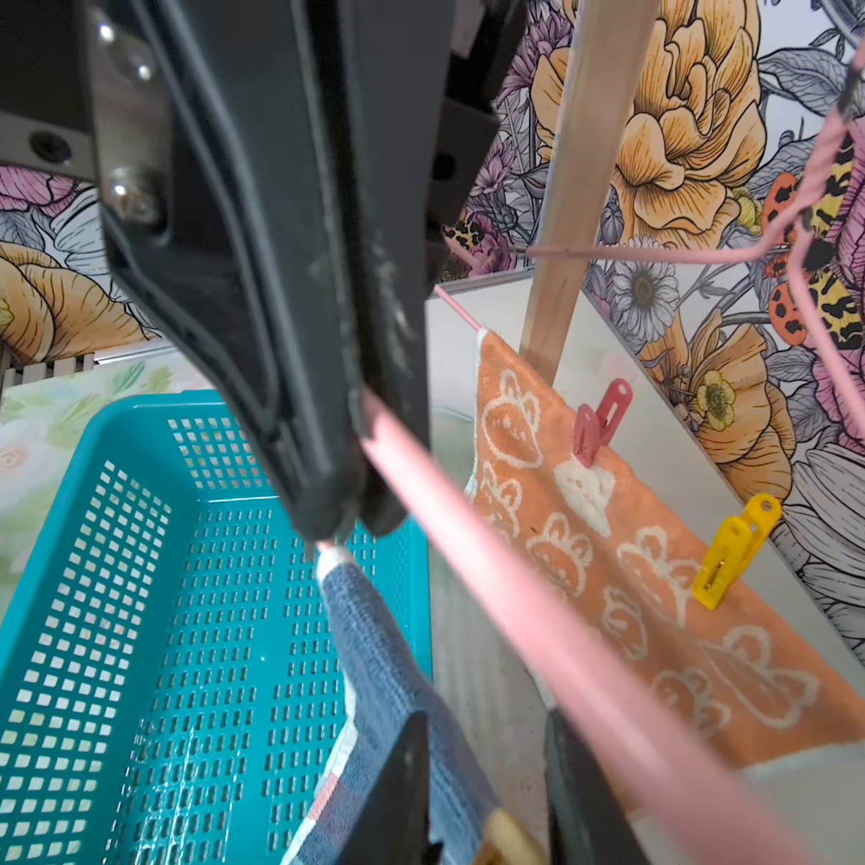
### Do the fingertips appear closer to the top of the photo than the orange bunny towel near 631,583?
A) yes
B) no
B)

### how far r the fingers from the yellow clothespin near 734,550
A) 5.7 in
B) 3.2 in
A)

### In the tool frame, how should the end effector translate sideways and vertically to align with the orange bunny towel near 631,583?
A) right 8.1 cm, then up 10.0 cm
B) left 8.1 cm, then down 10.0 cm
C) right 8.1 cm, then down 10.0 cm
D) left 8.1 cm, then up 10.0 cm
C)

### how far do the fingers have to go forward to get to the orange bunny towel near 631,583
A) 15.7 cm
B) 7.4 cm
A)

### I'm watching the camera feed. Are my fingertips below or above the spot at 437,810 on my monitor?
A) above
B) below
A)

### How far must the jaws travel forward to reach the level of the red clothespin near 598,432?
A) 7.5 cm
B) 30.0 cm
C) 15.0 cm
C)

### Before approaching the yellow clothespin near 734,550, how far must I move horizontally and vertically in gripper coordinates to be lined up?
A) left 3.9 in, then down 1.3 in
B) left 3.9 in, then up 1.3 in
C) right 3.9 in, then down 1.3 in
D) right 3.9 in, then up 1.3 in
C)

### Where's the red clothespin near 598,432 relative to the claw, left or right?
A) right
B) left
A)

